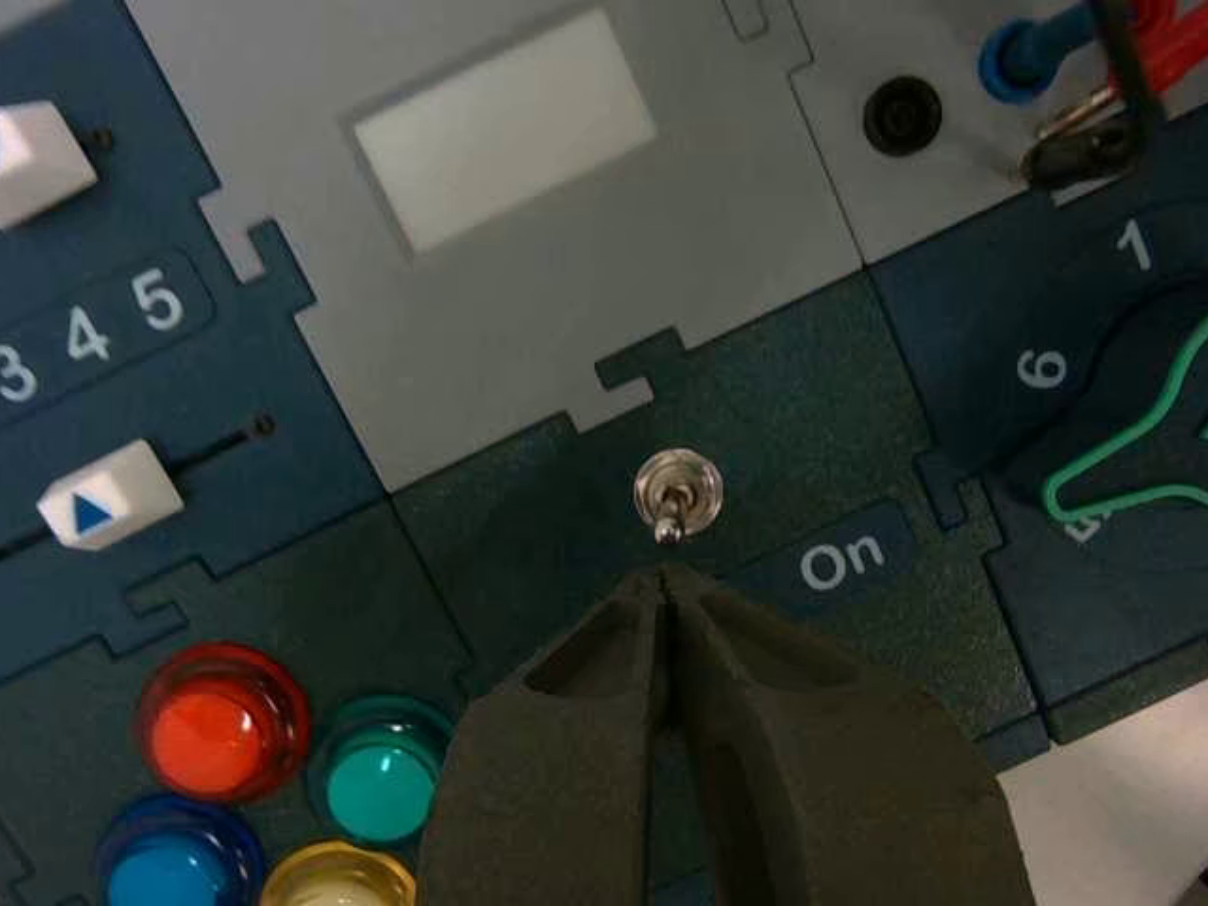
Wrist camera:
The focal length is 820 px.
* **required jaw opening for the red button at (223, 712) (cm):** 3.0
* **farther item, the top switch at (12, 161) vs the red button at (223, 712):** red button
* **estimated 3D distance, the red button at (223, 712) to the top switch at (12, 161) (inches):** 3.9
